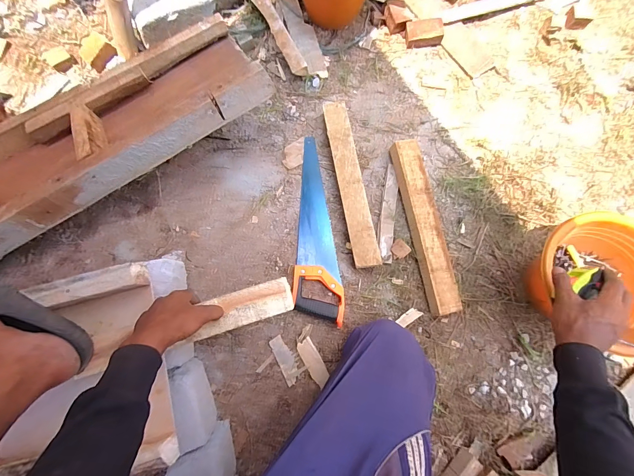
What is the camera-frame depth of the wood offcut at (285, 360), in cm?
66.4
